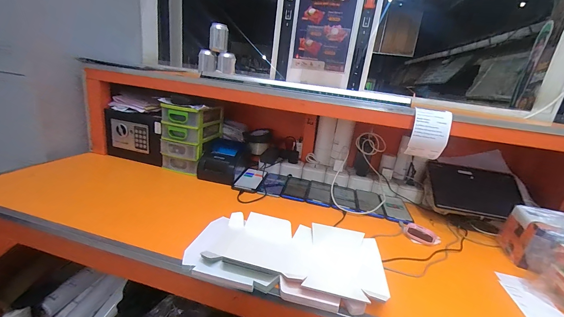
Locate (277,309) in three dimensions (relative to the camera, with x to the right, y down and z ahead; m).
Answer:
(-0.008, 0.274, 0.466)

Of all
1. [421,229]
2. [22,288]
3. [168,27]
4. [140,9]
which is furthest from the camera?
[168,27]

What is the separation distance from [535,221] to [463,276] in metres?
0.21

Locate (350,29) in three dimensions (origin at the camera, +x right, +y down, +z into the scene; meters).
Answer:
(0.252, -0.472, 0.940)

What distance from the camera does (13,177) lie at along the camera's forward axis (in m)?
0.77

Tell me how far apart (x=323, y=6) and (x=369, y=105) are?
0.50 metres

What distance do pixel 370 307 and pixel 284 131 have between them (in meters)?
0.83

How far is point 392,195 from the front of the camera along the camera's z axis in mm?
874

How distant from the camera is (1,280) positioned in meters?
0.74

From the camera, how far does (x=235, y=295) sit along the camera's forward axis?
1.527 feet

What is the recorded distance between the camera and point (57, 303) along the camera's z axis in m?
0.89

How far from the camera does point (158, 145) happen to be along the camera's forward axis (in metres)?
0.89

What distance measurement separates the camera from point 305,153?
1.03 meters

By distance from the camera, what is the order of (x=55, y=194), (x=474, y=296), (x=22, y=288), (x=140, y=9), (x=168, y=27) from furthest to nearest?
(x=168, y=27)
(x=140, y=9)
(x=55, y=194)
(x=22, y=288)
(x=474, y=296)

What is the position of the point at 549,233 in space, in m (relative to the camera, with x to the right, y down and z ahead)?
(0.571, 0.159, 0.546)

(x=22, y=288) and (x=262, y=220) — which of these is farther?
(x=22, y=288)

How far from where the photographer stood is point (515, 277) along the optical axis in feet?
1.79

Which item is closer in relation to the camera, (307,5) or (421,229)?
(421,229)

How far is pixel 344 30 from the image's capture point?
947 millimetres

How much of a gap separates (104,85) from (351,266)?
0.98m

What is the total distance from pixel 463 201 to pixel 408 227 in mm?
253

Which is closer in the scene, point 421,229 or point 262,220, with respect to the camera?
point 262,220

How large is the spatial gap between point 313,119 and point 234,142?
1.044 feet
